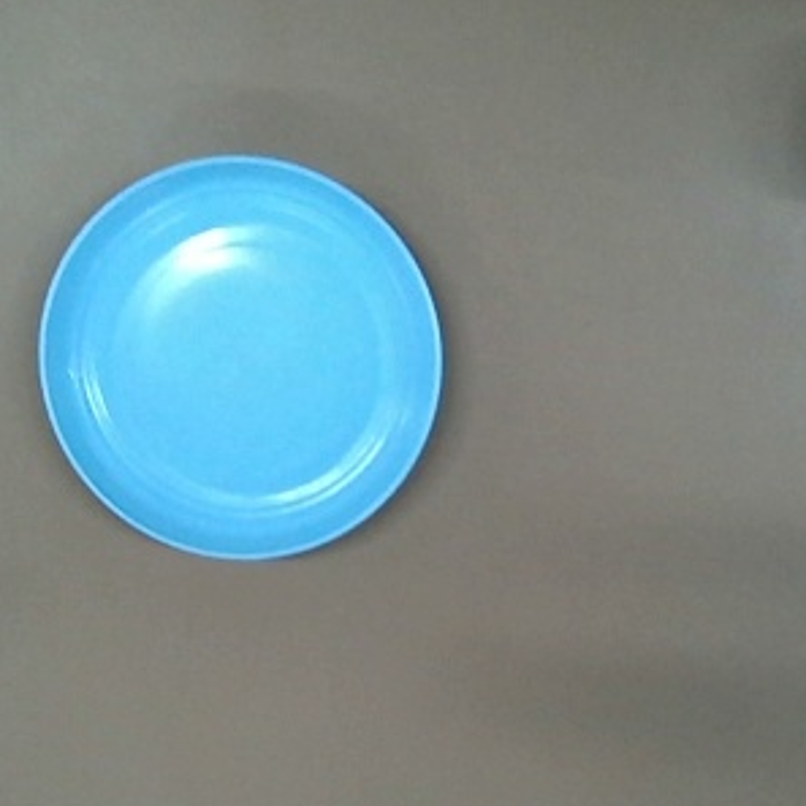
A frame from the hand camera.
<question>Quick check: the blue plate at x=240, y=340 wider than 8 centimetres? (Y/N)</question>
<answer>Y</answer>
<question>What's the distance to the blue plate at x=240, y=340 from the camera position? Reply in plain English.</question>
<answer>The blue plate at x=240, y=340 is at a depth of 20.9 inches.</answer>
